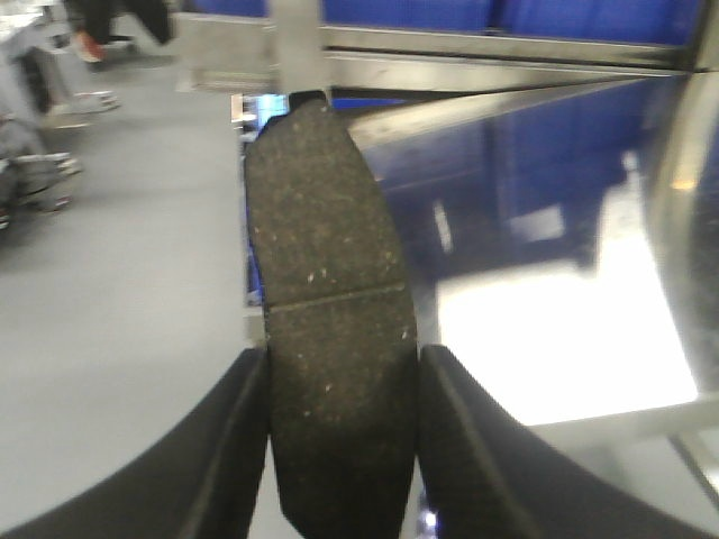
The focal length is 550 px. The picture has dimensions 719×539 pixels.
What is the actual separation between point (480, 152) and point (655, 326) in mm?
307

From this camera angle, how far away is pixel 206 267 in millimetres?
1778

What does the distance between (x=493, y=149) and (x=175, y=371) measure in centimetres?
109.2

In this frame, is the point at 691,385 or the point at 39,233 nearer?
the point at 691,385

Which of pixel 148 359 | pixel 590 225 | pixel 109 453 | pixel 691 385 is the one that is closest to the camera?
pixel 691 385

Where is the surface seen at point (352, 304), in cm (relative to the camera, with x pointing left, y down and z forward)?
(-0.1, 1.3, 11.8)

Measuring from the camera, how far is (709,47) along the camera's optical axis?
0.808 m

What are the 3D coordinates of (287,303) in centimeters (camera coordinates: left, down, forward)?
(1.3, 1.2, 11.7)

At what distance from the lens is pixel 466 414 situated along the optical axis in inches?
3.49

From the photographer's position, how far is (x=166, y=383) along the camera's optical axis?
1.411m

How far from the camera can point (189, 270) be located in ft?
5.823

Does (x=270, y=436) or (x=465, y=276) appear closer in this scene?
(x=270, y=436)

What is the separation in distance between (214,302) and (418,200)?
1.196 m

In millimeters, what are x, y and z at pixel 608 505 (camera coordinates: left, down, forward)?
(-31, 30, 65)

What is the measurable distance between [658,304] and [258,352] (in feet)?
1.355

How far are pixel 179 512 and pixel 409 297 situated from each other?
6.8cm

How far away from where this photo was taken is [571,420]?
335mm

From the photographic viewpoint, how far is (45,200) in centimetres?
210.3

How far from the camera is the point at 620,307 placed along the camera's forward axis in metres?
0.429

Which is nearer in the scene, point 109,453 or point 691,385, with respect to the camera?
point 691,385

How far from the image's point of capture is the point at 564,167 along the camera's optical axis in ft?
2.025

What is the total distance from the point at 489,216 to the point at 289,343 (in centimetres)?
45.1

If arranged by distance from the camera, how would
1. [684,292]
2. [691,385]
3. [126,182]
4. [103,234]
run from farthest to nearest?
1. [126,182]
2. [103,234]
3. [684,292]
4. [691,385]
